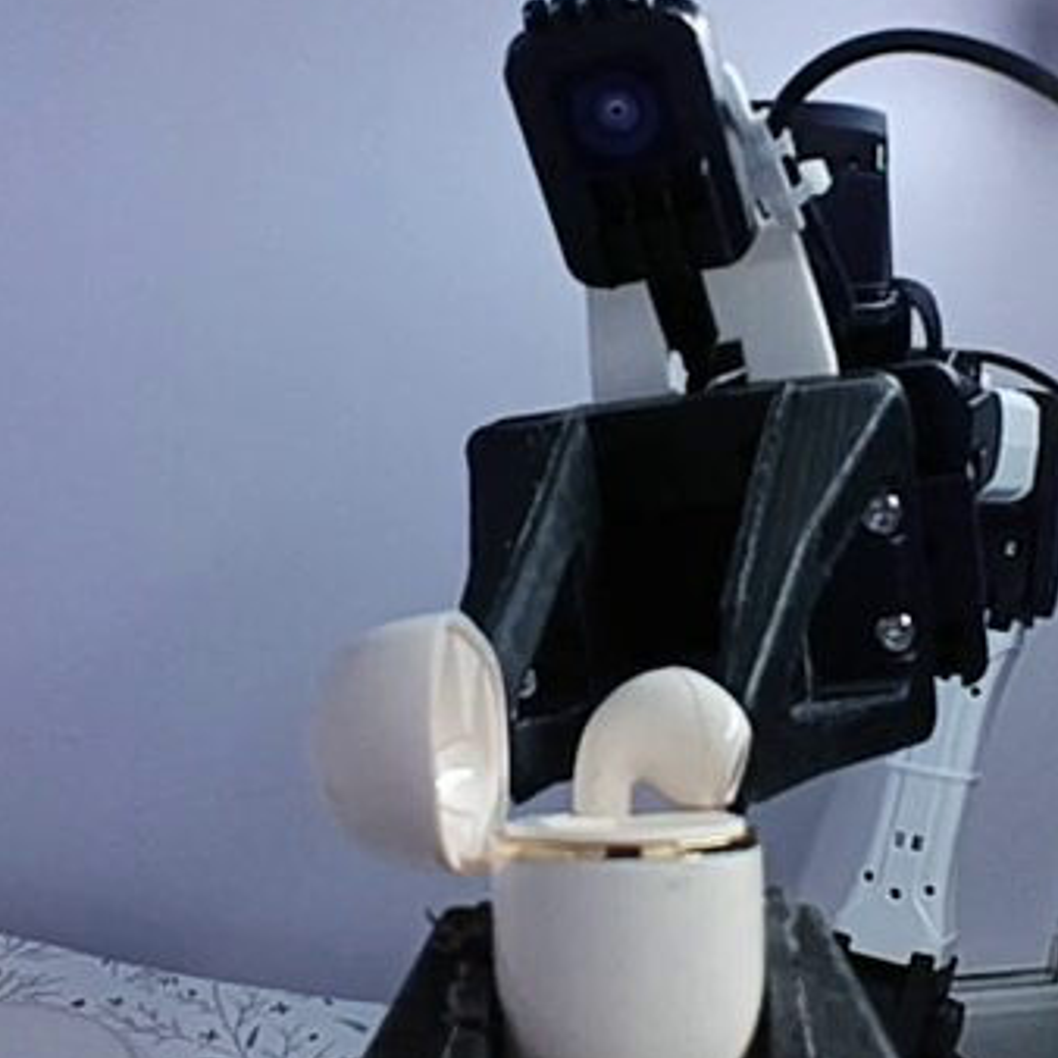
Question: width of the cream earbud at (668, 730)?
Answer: 1.9 cm.

